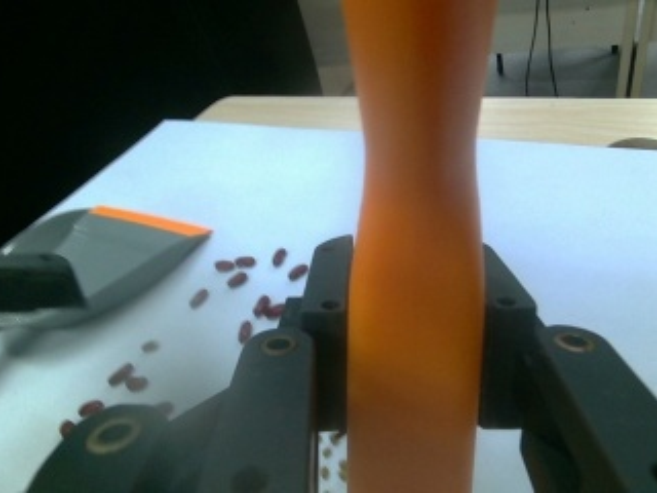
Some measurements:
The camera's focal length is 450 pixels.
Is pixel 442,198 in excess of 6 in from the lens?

no

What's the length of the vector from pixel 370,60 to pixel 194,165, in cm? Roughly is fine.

46 cm

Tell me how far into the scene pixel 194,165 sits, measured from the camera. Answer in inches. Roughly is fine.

19 in

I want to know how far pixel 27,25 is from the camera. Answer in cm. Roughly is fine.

95 cm

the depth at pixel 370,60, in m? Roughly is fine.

0.06 m

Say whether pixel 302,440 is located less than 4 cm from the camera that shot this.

no

